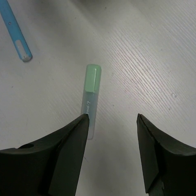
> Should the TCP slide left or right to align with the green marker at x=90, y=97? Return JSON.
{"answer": "left"}
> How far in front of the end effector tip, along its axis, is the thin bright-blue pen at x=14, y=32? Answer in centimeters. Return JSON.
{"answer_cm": 16.9}
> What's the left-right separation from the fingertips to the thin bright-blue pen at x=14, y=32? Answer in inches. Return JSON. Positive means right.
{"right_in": -6.6}
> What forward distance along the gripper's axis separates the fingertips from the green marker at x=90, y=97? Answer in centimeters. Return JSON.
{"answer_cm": 7.9}
